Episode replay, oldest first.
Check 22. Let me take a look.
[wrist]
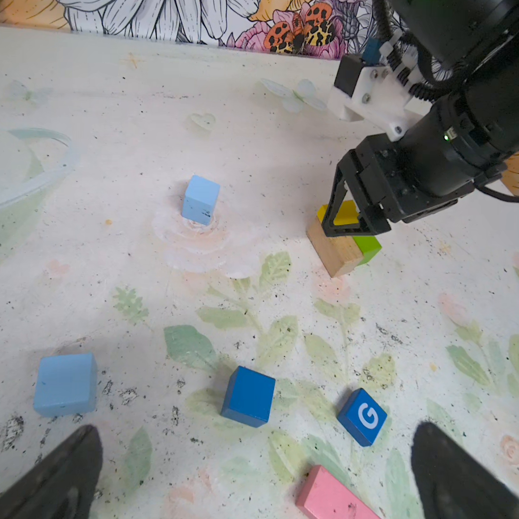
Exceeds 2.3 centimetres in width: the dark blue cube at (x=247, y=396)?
yes
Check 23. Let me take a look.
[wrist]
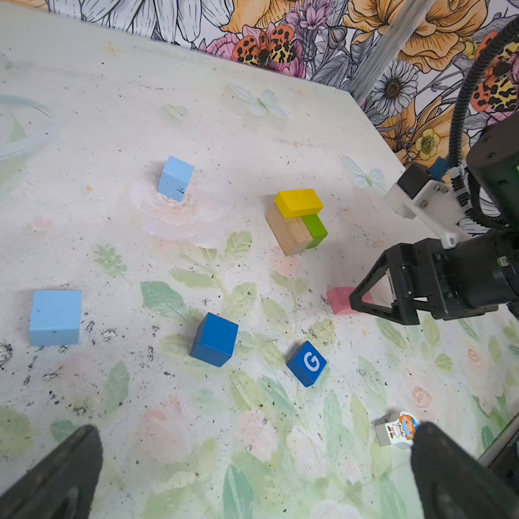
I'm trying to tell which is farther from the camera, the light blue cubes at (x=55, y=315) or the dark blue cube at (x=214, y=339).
The dark blue cube sits farther back.
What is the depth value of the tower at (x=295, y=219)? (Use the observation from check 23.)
Roughly 40.5 centimetres.
